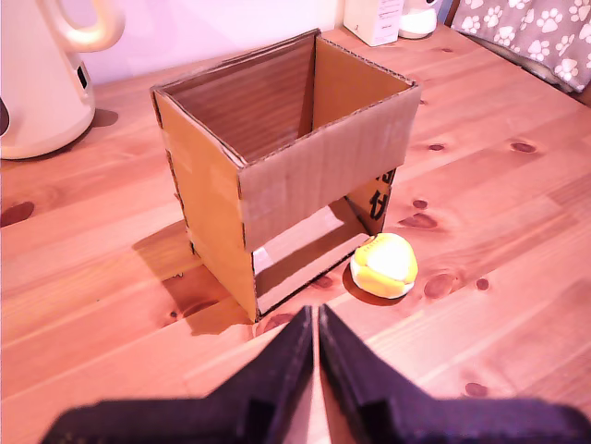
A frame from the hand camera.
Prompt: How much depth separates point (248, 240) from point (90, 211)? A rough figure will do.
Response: approx. 0.17 meters

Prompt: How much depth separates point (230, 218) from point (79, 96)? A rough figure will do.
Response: approx. 0.21 meters

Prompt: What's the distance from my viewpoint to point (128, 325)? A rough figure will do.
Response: approx. 0.35 meters

